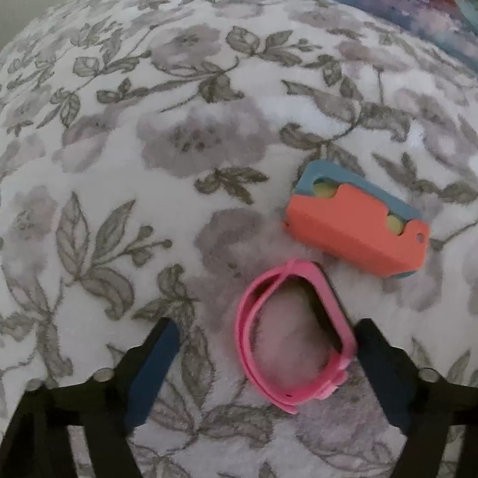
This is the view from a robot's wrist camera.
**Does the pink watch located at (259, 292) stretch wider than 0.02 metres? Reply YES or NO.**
YES

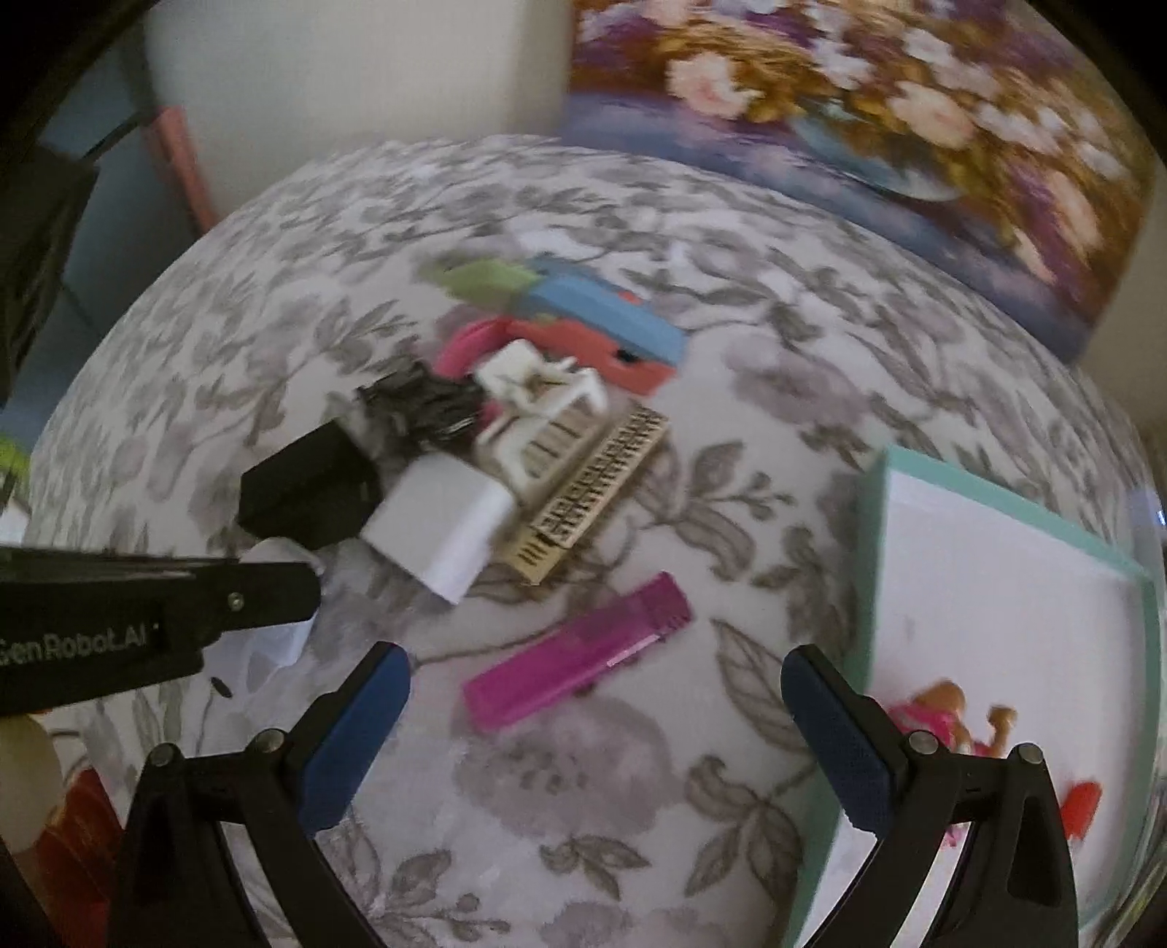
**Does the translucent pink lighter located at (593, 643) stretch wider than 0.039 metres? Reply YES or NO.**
NO

